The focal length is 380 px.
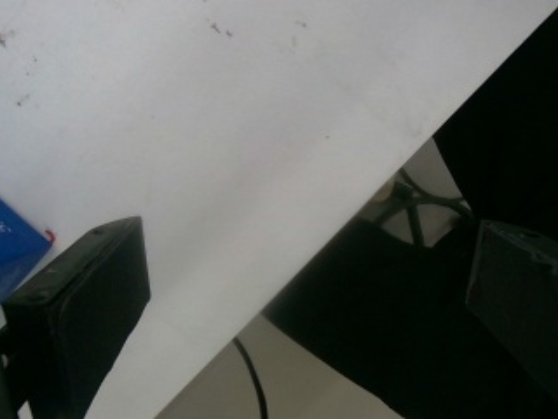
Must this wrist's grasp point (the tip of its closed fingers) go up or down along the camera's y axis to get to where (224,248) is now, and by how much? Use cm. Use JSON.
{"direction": "down", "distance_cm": 2.1}

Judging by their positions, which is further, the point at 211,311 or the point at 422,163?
the point at 422,163

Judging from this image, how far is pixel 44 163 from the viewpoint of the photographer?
25.9 centimetres

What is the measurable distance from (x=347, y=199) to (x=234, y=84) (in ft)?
0.380

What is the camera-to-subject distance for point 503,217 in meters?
0.392

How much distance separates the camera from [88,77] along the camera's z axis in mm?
255

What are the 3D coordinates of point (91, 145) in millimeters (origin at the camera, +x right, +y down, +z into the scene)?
(-131, -45, 260)

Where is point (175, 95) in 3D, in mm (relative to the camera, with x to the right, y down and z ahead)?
(-72, -80, 262)

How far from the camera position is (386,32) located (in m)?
0.271

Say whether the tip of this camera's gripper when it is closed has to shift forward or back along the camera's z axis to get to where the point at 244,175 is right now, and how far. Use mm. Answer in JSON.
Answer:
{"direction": "forward", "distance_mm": 158}

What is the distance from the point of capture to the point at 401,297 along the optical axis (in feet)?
1.282

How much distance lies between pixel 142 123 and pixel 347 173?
151 mm

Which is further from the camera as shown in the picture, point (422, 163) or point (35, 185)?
point (422, 163)

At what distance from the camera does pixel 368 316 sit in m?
0.394

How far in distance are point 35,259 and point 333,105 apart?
0.233 metres

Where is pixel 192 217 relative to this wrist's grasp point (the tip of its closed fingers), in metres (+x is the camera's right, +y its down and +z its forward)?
(-0.069, -0.002, 0.158)

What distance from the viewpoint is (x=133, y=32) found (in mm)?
255

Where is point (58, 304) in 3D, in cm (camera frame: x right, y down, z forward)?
(-3.7, 1.6, 6.2)

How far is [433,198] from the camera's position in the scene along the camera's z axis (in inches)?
34.67

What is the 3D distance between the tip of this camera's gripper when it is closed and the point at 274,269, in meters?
0.171

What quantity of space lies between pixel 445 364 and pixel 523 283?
0.330 metres

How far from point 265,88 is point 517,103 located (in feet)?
0.875

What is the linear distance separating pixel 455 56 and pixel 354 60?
0.075 m

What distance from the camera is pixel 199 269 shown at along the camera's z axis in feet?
0.904
